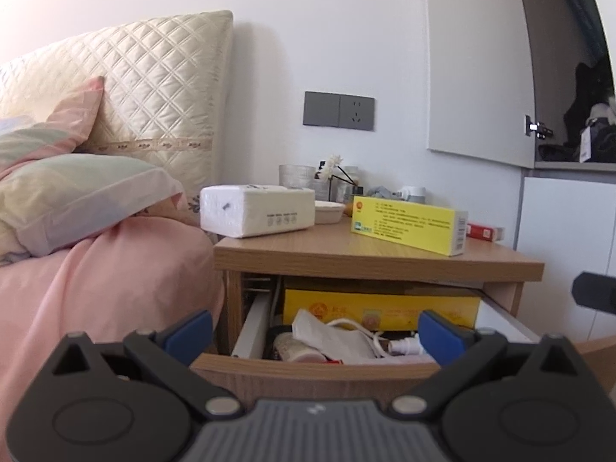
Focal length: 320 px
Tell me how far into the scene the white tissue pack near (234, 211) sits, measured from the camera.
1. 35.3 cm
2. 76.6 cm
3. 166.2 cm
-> 1
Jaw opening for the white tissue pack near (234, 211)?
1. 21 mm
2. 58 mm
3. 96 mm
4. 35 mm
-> 2
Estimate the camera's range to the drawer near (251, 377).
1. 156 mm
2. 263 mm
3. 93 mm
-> 1
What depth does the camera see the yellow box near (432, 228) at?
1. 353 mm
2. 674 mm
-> 1
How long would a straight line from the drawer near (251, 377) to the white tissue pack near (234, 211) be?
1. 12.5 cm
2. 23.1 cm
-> 2
